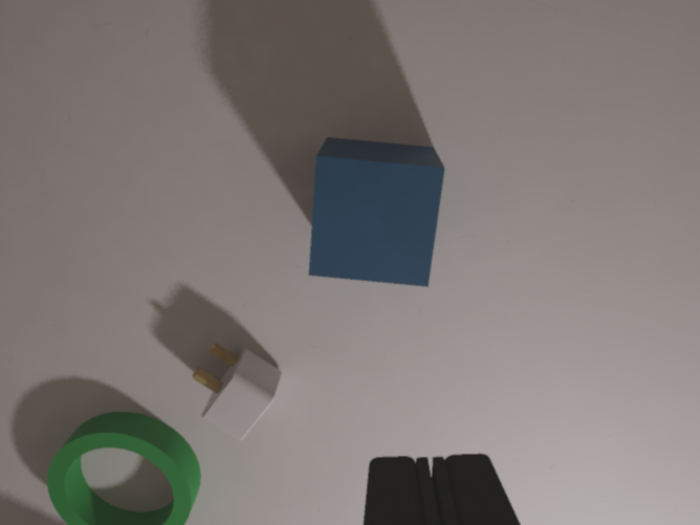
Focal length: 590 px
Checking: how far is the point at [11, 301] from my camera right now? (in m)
0.388 m
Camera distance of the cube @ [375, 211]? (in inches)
11.5 in
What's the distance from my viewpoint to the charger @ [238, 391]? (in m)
0.362 m
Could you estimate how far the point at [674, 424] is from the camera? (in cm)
39.7 cm
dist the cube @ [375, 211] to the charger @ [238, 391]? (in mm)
149 mm
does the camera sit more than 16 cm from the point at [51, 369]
yes
